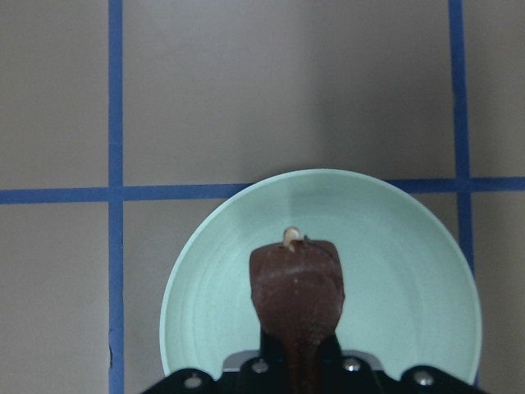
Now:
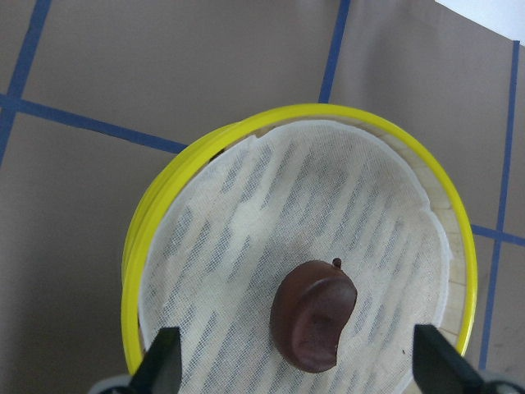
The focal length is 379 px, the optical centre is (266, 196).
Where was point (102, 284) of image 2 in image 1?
out of view
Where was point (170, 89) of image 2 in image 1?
out of view
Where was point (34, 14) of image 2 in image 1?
[451, 83]
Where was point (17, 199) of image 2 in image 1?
[497, 286]
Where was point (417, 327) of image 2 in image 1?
on the gripper
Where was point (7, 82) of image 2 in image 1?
[451, 165]
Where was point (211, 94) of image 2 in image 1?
out of view
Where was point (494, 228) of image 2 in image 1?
out of view
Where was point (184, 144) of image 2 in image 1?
out of view
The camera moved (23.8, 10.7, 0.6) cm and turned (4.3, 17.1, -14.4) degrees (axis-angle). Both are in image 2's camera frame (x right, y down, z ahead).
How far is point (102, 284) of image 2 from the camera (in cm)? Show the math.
Same point in image 1: out of view, so can't triangulate
Depth ~ 29.4 cm
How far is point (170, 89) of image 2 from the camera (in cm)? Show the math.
Same point in image 1: out of view, so can't triangulate
Depth ~ 32.1 cm
